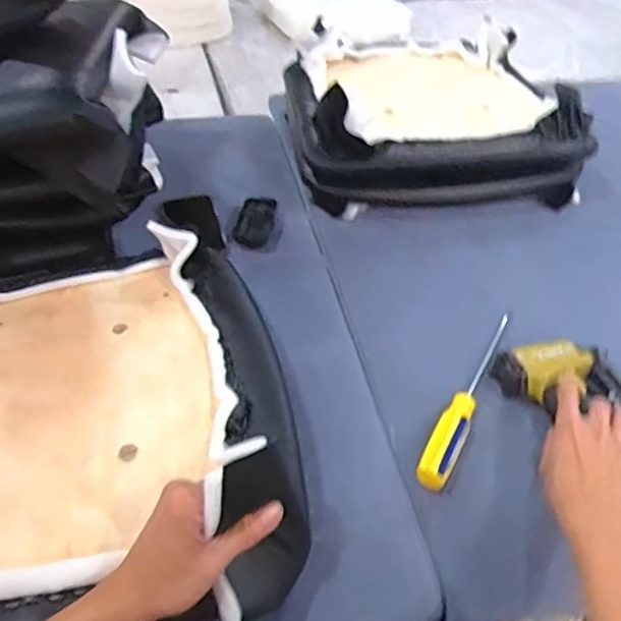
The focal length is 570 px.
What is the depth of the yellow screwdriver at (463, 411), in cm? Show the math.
Edges: (505, 313), (427, 489)
Physical span parallel to the image plane ≈ 21.7 cm
Span in the image = √((505 − 427)² + (489 − 313)²) = 193 px
Depth = focal length × physical span / span in the image = 570 × 21.7 / 193 = 64.1 cm
